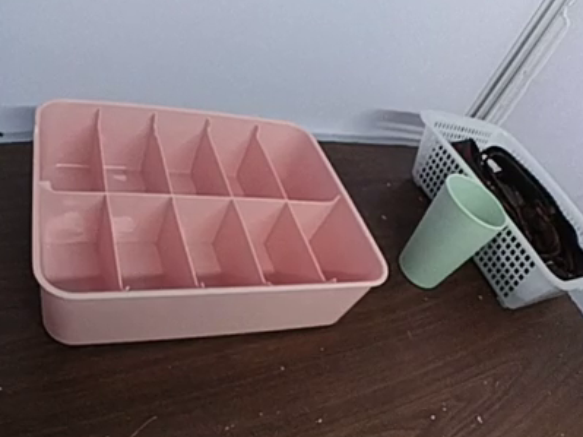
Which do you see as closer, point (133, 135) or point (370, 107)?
point (133, 135)

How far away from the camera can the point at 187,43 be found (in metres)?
0.56

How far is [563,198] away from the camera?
2.487 feet

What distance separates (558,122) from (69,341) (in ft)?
2.85

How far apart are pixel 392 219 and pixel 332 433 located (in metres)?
0.34

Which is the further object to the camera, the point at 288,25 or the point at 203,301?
the point at 288,25

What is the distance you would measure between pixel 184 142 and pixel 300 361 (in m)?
0.26

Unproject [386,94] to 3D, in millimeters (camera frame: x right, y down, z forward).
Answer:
(157, -206, 790)

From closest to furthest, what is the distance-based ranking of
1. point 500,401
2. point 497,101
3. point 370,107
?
point 500,401 → point 370,107 → point 497,101

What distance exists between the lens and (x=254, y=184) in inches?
21.58

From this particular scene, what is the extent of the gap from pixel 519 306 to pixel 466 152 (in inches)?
9.24

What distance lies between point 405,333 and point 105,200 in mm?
341

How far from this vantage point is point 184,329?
0.39 meters

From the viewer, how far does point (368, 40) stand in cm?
68.4

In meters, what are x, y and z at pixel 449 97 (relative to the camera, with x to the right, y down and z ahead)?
(0.294, -0.228, 0.870)

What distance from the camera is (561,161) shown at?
821 millimetres

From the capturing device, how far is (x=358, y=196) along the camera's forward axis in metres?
0.67

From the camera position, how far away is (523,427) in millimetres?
490

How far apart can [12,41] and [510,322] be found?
0.70 metres

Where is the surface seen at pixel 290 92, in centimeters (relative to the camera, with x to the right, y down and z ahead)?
(-0.2, -18.0, 69.0)

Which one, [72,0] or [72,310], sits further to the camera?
[72,0]

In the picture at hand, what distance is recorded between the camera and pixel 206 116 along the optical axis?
514mm

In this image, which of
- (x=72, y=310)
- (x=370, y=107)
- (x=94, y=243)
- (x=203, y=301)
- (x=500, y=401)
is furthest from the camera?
(x=370, y=107)
